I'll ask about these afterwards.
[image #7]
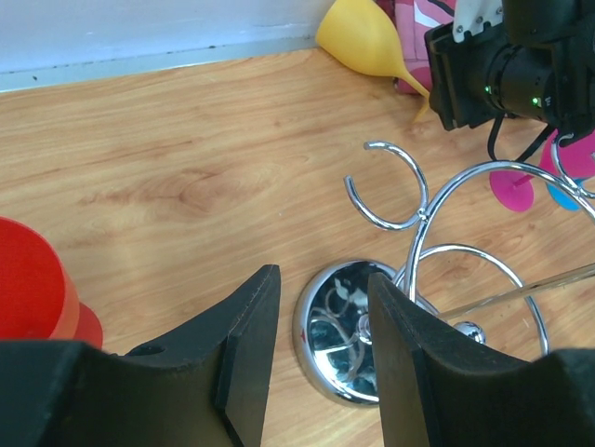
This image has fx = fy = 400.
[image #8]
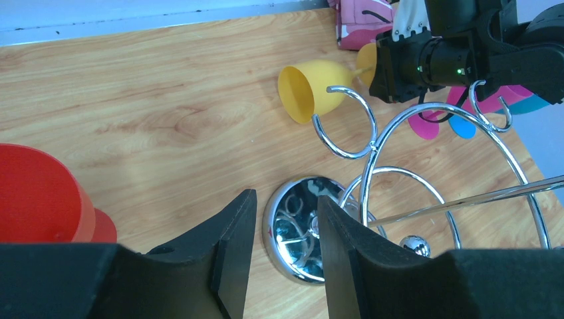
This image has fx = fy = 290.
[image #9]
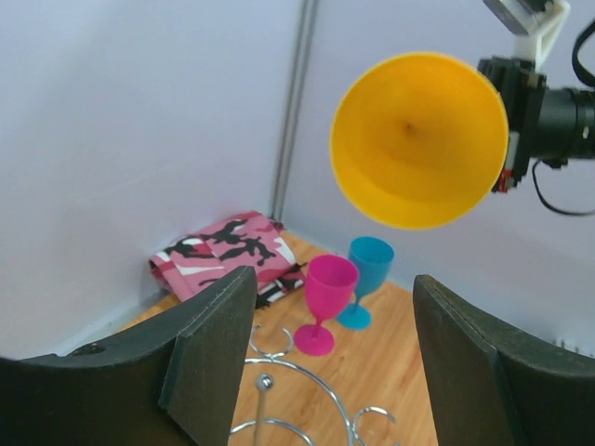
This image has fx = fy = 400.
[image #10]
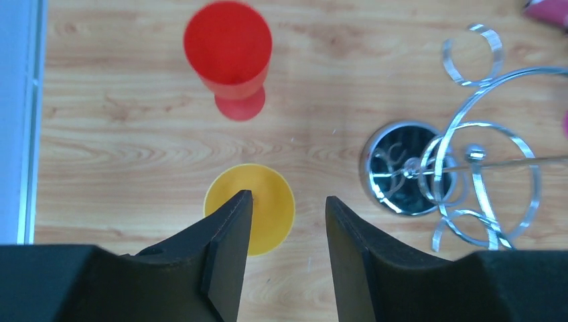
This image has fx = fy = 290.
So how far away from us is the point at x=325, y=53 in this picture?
0.444 meters
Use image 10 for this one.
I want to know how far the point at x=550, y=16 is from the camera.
0.450 meters
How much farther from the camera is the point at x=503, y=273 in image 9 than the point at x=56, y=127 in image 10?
0.424 meters
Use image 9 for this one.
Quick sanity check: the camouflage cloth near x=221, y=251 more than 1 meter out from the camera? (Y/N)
N
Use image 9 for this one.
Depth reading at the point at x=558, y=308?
0.798 meters
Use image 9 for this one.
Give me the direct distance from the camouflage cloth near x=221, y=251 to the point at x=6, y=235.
0.340 meters
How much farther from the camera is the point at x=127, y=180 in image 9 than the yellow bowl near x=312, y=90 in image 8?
0.241 meters
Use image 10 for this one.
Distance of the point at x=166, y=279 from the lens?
0.050 meters
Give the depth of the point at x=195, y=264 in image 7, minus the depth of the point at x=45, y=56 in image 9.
-0.079 meters
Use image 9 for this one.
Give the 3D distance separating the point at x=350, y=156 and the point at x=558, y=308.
0.826 meters
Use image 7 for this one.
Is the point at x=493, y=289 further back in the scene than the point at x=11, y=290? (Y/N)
Y
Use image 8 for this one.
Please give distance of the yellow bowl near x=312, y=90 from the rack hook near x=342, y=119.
0.106 meters
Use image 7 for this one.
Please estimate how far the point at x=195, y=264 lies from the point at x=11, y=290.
0.155 meters
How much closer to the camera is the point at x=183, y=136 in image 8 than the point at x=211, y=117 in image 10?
0.056 meters
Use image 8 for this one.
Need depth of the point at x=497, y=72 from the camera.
0.272 meters
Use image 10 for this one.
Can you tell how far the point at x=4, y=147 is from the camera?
0.406 meters
